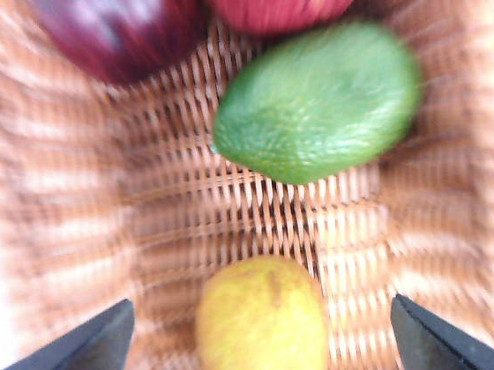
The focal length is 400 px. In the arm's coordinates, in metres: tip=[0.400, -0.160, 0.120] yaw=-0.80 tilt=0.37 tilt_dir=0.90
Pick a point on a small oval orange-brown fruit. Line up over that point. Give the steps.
Small oval orange-brown fruit: pixel (262, 335)
Going straight down, the gripper lands at: (271, 288)
Gap right in the image ≈ -0.003 m
Gap up in the image ≈ -0.018 m
Image right, in the arm's axes = (cos(yaw), sin(yaw)) = (cos(-0.80), sin(-0.80)) = (0.697, -0.717)
Image up, in the arm's axes = (-sin(yaw), cos(yaw)) = (0.717, 0.697)
Move = gap right × image right + gap up × image up = -0.003 × (0.697, -0.717) + (-0.018) × (0.717, 0.697) = (-0.015, -0.010) m
Goal = tip + move = (0.400, -0.160) + (-0.015, -0.010) = (0.385, -0.170) m
Distance to move = √((-0.015)² + (-0.010)²) = 0.018 m
Lined up before the move (within 0.02 m)? 0.018 < 0.02, so yes
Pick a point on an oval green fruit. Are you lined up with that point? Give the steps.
Oval green fruit: pixel (318, 103)
Going straight down, the gripper lands at: (271, 288)
Gap right in the image ≈ 0.018 m
Gap up in the image ≈ 0.069 m
Image right, in the arm's axes = (cos(yaw), sin(yaw)) = (cos(-0.80), sin(-0.80)) = (0.697, -0.717)
Image up, in the arm's axes = (-sin(yaw), cos(yaw)) = (0.717, 0.697)
Move = gap right × image right + gap up × image up = 0.018 × (0.697, -0.717) + 0.069 × (0.717, 0.697) = (0.062, 0.035) m
Goal = tip + move = (0.400, -0.160) + (0.062, 0.035) = (0.462, -0.125) m
Distance to move = √(0.062² + 0.035²) = 0.071 m
Lined up (within 0.02 m)? 0.071 ≥ 0.02, so no
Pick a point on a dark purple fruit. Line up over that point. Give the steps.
Dark purple fruit: pixel (117, 36)
Going straight down, the gripper lands at: (271, 288)
Gap right in the image ≈ -0.056 m
Gap up in the image ≈ 0.095 m
Image right, in the arm's axes = (cos(yaw), sin(yaw)) = (cos(-0.80), sin(-0.80)) = (0.697, -0.717)
Image up, in the arm's axes = (-sin(yaw), cos(yaw)) = (0.717, 0.697)
Move = gap right × image right + gap up × image up = -0.056 × (0.697, -0.717) + 0.095 × (0.717, 0.697) = (0.029, 0.106) m
Goal = tip + move = (0.400, -0.160) + (0.029, 0.106) = (0.429, -0.054) m
Distance to move = √(0.029² + 0.106²) = 0.110 m
Lined up before the move (within 0.02 m)? 0.110 ≥ 0.02, so no
